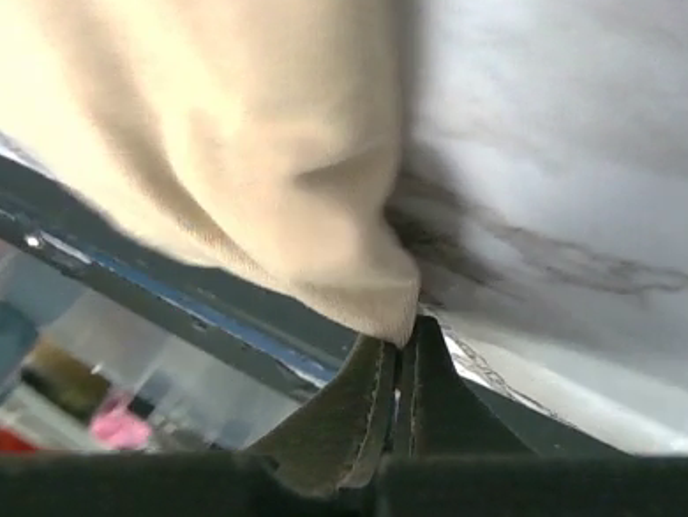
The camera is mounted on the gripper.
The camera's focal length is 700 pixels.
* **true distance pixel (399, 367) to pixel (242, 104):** 49 millimeters
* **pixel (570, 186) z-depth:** 94 millimeters
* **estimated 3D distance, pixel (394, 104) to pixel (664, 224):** 41 millimeters
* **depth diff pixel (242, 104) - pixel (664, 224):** 20 millimeters
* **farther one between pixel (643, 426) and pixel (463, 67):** Pixel (643, 426)
